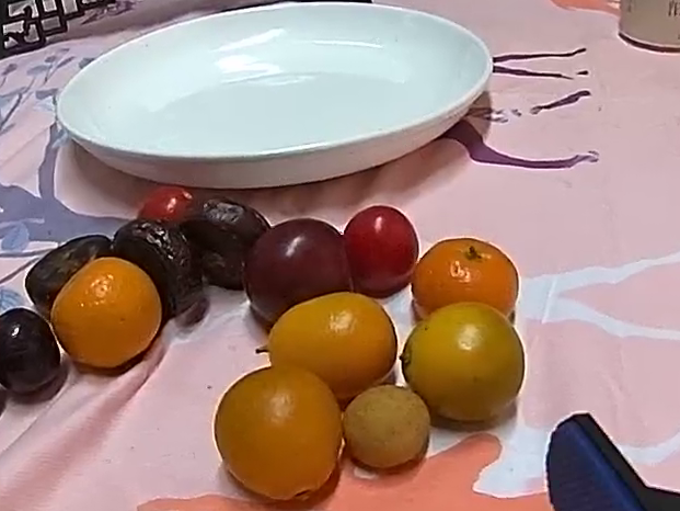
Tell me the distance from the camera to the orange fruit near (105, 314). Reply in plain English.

In this image, the depth of the orange fruit near (105, 314) is roughly 227 mm.

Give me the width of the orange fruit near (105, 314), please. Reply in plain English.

The width of the orange fruit near (105, 314) is 41 mm.

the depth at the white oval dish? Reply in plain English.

The white oval dish is at a depth of 423 mm.

